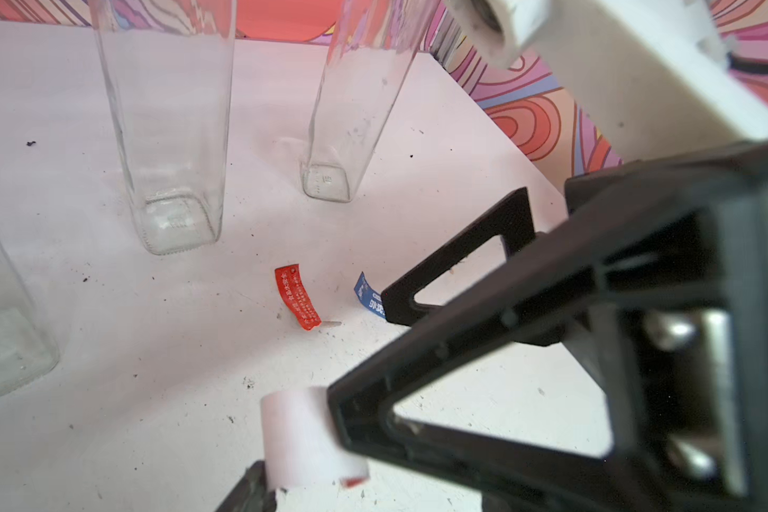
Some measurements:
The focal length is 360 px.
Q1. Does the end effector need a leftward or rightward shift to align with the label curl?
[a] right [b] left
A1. [b] left

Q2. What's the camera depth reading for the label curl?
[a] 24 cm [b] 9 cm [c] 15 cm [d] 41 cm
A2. [b] 9 cm

